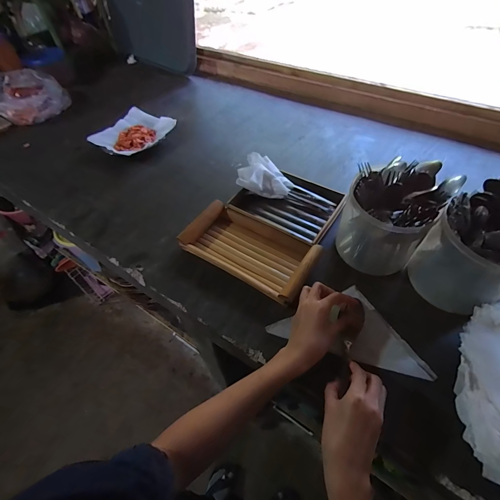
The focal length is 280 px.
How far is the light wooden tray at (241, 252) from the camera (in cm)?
52.7
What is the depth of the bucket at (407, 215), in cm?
47.5
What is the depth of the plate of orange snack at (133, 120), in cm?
78.5
